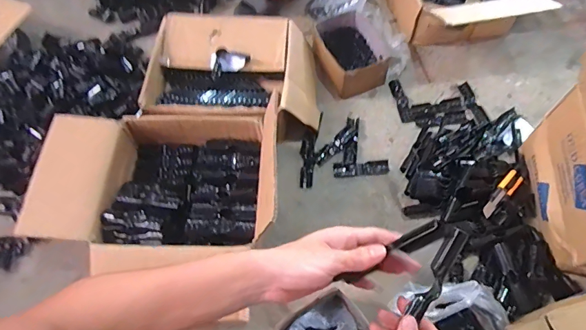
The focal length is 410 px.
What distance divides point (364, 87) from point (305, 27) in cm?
28.1

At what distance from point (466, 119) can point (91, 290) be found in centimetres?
90.3

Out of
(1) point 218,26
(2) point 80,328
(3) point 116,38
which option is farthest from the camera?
(3) point 116,38

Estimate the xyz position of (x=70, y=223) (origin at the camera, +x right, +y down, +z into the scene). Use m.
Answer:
(-0.413, 0.109, 0.762)

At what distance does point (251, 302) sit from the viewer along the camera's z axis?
0.426 m

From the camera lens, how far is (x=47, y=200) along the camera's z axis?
763 millimetres

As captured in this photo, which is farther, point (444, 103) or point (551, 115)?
point (444, 103)

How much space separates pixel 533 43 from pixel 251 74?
0.773 metres

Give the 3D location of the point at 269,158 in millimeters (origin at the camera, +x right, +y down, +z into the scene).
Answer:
(-40, -11, 718)

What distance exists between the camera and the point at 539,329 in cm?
63.3

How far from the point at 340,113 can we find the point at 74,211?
635 mm

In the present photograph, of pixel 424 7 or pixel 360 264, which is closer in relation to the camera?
pixel 360 264

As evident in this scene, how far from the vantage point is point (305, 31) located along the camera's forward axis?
1.169m

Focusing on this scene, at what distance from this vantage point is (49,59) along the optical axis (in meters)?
1.050

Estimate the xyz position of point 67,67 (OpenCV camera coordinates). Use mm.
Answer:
(-587, -255, 1069)

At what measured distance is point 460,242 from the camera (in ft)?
1.350

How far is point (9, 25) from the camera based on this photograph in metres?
1.034

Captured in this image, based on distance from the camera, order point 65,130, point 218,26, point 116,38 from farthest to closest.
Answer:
point 116,38
point 218,26
point 65,130

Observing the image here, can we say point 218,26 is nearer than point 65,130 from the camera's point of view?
No

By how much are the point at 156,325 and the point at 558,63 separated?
1134 mm

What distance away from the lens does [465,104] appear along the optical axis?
1.039 metres

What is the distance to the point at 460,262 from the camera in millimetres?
854

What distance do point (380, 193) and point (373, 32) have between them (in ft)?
1.506
